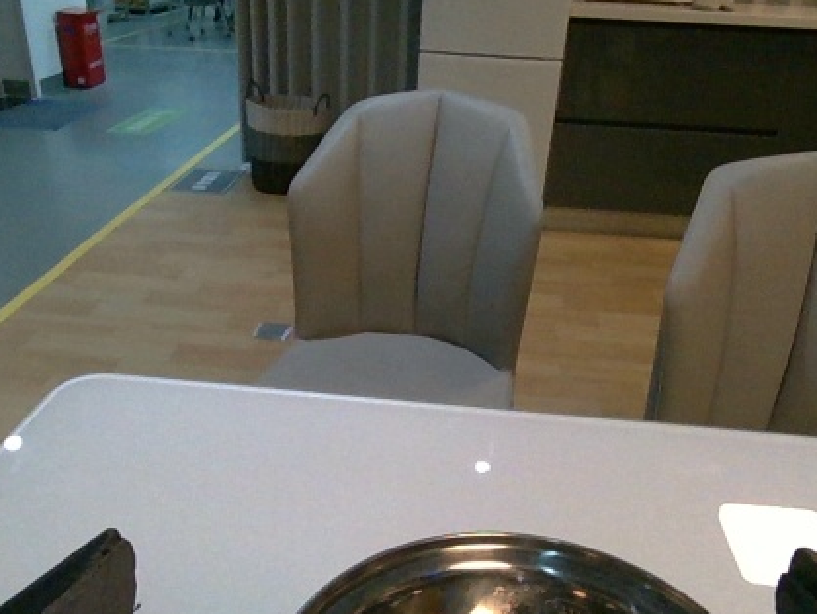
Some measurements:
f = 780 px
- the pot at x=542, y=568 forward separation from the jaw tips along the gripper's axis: 23.1 centimetres
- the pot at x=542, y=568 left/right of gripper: Right
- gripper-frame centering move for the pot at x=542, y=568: Right 7.6 centimetres; down 21.0 centimetres
